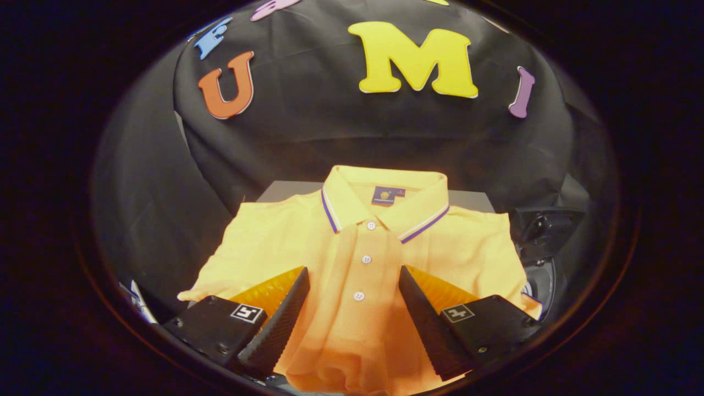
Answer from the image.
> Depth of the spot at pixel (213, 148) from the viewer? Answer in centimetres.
58.1 cm
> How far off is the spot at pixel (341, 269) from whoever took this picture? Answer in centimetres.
14.2 cm
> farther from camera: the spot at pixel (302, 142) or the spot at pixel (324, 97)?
the spot at pixel (302, 142)
